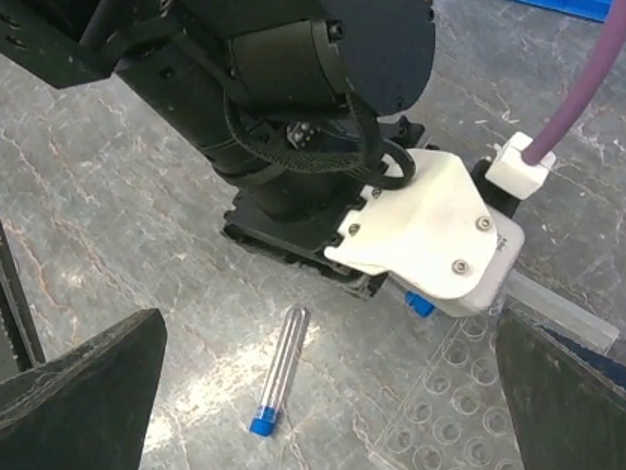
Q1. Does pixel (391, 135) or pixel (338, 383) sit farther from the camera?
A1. Pixel (338, 383)

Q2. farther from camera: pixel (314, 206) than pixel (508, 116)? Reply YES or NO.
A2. NO

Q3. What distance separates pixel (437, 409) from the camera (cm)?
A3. 32.0 cm

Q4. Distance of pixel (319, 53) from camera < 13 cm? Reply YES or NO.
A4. NO

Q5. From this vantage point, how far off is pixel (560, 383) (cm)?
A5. 10.6 cm

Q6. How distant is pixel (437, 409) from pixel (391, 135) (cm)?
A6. 15.4 cm

